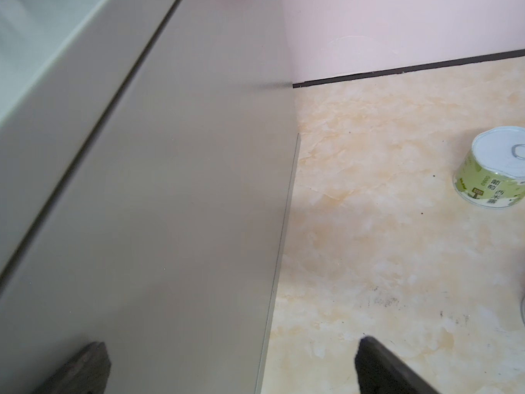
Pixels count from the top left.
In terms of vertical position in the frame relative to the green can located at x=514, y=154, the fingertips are further down.
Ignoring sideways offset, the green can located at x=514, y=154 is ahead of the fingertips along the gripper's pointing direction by 0.227 m.
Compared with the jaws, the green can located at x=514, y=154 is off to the right.
